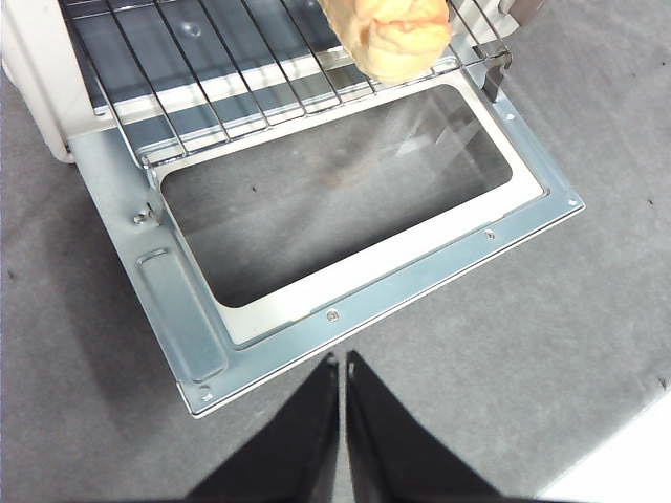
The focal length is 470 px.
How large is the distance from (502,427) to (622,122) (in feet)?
1.052

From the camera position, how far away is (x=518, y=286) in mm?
351

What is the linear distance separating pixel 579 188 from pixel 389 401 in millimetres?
377

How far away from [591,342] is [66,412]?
34.1cm

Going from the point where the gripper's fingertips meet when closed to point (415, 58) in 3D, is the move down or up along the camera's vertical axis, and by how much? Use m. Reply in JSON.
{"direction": "up", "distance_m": 0.132}

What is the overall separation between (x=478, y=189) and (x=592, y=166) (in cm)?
12.3

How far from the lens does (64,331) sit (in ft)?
0.854

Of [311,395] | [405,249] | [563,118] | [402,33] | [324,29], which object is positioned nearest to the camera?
[311,395]

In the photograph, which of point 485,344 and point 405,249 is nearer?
point 405,249

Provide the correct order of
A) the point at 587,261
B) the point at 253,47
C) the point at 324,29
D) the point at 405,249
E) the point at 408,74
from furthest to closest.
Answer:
the point at 587,261 → the point at 324,29 → the point at 253,47 → the point at 405,249 → the point at 408,74

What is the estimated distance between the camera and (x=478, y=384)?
12.37 inches

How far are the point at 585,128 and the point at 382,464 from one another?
1.465 feet

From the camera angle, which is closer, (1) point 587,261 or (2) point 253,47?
(2) point 253,47

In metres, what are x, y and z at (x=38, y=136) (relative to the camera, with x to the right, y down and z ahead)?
(-0.191, -0.072, 0.298)

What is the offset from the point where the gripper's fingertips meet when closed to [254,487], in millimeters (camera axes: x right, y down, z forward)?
(-12, 6, -65)

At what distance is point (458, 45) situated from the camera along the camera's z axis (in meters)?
0.389

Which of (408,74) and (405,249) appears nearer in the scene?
(408,74)

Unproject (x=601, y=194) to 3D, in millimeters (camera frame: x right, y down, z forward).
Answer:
(220, -50, 410)

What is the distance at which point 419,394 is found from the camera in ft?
0.987

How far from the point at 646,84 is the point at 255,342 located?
1.571 feet

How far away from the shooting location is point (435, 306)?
32.7cm

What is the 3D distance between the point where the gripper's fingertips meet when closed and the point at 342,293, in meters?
0.137

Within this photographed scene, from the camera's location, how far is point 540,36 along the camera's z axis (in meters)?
0.469

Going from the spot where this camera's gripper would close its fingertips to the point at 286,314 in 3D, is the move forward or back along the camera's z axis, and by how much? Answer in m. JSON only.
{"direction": "forward", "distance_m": 0.125}

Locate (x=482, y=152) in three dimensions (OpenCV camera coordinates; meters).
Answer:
(0.114, -0.082, 0.391)

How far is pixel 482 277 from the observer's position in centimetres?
34.6

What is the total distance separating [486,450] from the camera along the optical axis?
0.980 feet
